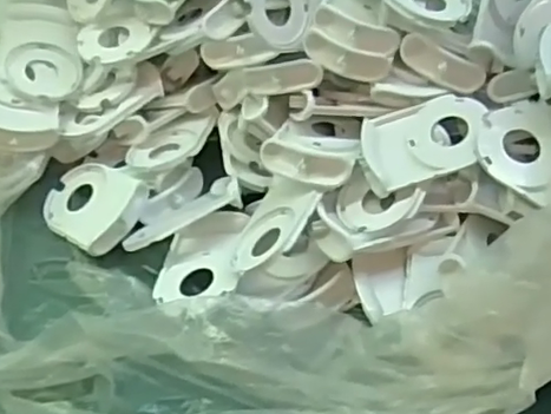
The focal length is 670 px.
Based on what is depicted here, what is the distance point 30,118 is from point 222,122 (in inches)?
5.40

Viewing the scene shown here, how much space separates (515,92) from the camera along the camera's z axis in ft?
1.363

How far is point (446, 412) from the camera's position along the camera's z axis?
1.166ft

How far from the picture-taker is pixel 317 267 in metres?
0.424

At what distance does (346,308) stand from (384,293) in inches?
1.03

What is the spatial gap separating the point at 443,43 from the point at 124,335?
25.8cm

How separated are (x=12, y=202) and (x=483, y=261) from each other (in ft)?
1.084

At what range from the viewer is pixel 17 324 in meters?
0.445

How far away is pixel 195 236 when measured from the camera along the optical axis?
1.552 feet

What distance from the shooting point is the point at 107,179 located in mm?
490

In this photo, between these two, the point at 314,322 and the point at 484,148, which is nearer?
the point at 484,148

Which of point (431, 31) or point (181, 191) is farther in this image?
point (181, 191)

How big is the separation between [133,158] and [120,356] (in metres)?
0.170

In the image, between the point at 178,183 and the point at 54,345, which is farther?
the point at 178,183

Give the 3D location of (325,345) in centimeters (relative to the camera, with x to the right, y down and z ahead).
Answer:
(3.0, 8.2, 40.3)

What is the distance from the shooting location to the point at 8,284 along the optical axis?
0.464 m

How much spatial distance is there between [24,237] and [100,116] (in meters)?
0.102

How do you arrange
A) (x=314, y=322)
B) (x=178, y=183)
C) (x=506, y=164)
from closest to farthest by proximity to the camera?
1. (x=506, y=164)
2. (x=314, y=322)
3. (x=178, y=183)

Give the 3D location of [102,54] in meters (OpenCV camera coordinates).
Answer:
(-0.126, -0.112, 0.492)

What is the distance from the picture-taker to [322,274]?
43.0cm

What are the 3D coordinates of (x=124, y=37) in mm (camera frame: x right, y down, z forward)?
(-112, -127, 499)

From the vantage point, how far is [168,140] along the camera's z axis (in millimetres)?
507

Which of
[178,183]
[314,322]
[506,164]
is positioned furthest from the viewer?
[178,183]
